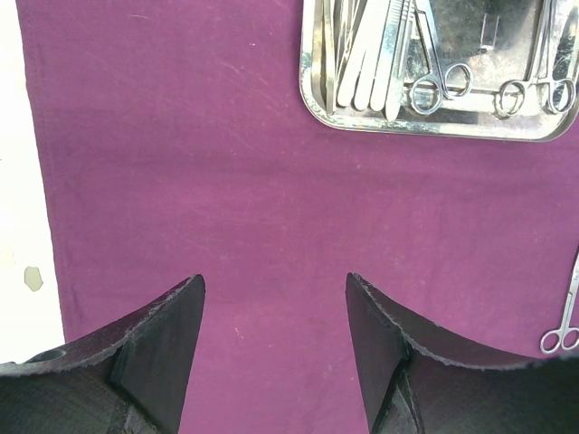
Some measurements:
Seen from the camera, pixel x=430, y=391 lies at a depth of 6.4 cm.
The image puts pixel x=332, y=18 at a depth of 24.6 cm.
The camera is separated from pixel x=372, y=33 by 25.4 cm.
Going straight from pixel x=413, y=69 to pixel x=299, y=368 covers 27.0 cm.
Measured in 3D, the distance from pixel x=21, y=340 to pixel x=332, y=18 is 32.9 cm.
Between pixel x=299, y=368 and pixel x=21, y=340, the more distant from the lens is pixel x=299, y=368.
